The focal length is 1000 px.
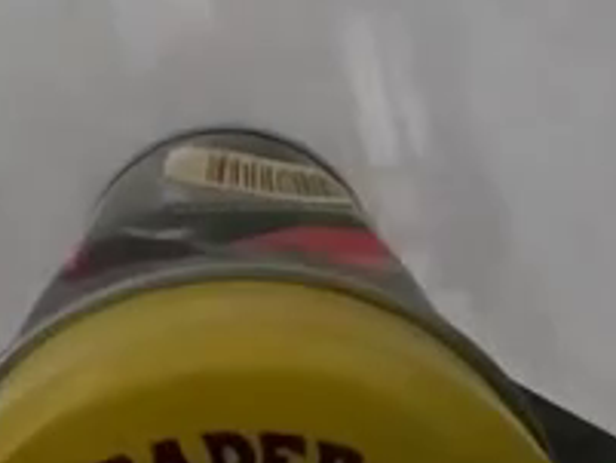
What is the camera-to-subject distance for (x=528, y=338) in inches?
8.71

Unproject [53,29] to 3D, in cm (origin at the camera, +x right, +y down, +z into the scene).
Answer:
(-5.3, -4.2, 20.1)

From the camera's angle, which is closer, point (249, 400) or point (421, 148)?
point (249, 400)

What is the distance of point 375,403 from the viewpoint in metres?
0.061

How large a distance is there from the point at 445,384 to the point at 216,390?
0.57 inches

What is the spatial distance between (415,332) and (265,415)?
1.3cm

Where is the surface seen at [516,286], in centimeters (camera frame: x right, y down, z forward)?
(4.2, 1.2, 21.9)

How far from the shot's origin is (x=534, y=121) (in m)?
0.215

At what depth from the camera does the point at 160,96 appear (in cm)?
20.6

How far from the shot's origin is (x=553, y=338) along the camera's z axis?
22.2 cm

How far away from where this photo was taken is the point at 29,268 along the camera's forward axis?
20.8 cm

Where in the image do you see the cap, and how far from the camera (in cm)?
(44, 338), 6.5 cm

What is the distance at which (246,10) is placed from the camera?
0.674 ft

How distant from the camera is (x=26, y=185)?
0.205 metres
